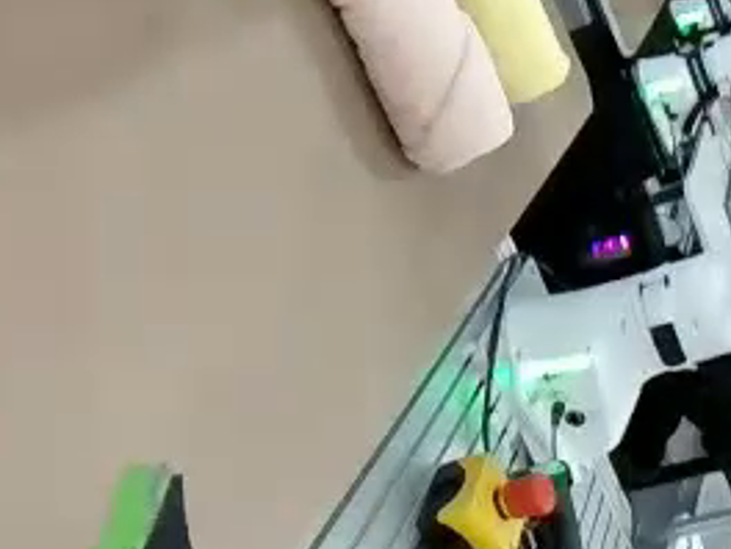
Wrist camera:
What's the distance from my viewpoint to the spot at column 627, row 87?
A: 43 inches
B: 24 inches
C: 77 inches
D: 13 inches
=> C: 77 inches
Camera-wise, the spot at column 510, row 289 or the spot at column 397, row 273, which is closer?
A: the spot at column 510, row 289
B: the spot at column 397, row 273
=> B: the spot at column 397, row 273
How far is the spot at column 535, row 422 from me, looking through this camera?
A: 25 inches
B: 16 inches
C: 40 inches
=> C: 40 inches
Depth estimate for the spot at column 245, row 320, please.
A: 63 inches
B: 19 inches
C: 10 inches
D: 34 inches
=> B: 19 inches
The spot at column 217, row 433 is how far from the camera?
A: 31 inches
B: 10 inches
C: 5 inches
D: 17 inches
=> D: 17 inches
How far does the spot at column 95, row 497 lie from the point of view of this shot?
A: 59 inches
B: 14 inches
C: 7 inches
D: 29 inches
=> B: 14 inches
How far from the spot at column 245, row 320 is the spot at column 95, row 497?
A: 5 inches
B: 3 inches
C: 2 inches
D: 1 inch
=> A: 5 inches
